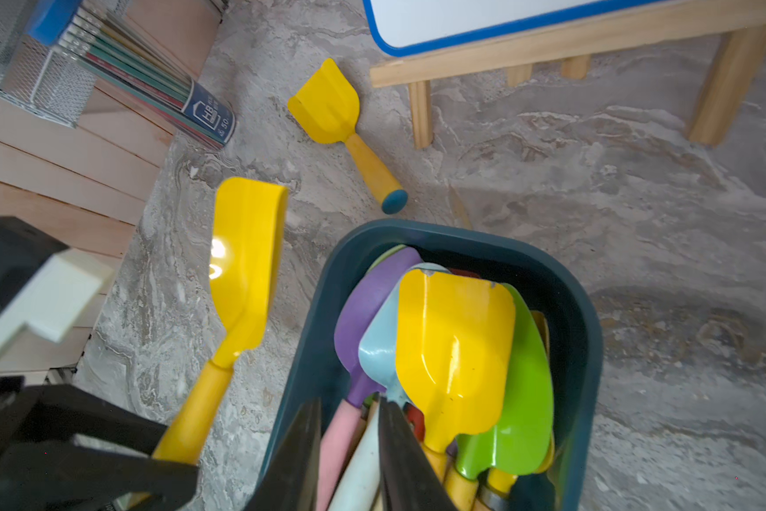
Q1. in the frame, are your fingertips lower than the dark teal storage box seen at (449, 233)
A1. Yes.

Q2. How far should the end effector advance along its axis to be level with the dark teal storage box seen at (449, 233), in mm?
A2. I'd say 106 mm.

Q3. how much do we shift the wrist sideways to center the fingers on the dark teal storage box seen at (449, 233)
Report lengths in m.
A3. Roughly 0.059 m right.

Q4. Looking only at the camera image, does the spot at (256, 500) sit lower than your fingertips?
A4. Yes.

